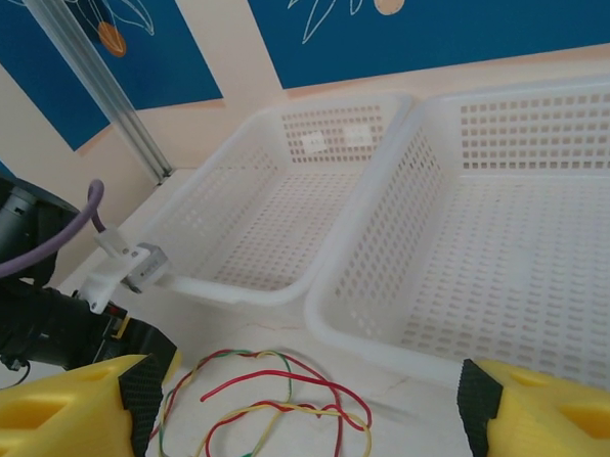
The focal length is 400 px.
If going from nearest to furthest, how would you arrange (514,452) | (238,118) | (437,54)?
(514,452) < (437,54) < (238,118)

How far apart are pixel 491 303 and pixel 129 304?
18.23 inches

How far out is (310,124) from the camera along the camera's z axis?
1.988ft

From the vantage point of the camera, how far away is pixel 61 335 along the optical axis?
305 mm

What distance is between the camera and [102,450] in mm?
70

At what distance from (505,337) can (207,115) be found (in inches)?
23.62

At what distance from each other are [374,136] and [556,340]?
343mm

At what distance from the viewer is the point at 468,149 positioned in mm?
488

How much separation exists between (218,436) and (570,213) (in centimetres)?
41.0

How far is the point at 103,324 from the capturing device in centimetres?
32.7

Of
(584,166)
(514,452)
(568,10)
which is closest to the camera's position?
(514,452)

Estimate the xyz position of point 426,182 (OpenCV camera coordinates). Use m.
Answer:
(0.140, -0.053, 0.466)

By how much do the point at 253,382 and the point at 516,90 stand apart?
16.27 inches

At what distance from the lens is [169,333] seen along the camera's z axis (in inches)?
19.30

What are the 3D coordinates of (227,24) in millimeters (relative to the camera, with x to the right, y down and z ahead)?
(-110, -292, 572)

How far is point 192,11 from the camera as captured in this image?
1.916ft

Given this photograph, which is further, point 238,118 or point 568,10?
point 238,118

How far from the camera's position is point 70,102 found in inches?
29.22

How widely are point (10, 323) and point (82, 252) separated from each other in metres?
0.54

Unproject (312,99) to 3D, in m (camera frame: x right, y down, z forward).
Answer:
(0.011, -0.190, 0.594)

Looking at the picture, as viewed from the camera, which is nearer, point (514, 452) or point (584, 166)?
point (514, 452)

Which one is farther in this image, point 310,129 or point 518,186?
point 310,129

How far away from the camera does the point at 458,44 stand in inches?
17.92
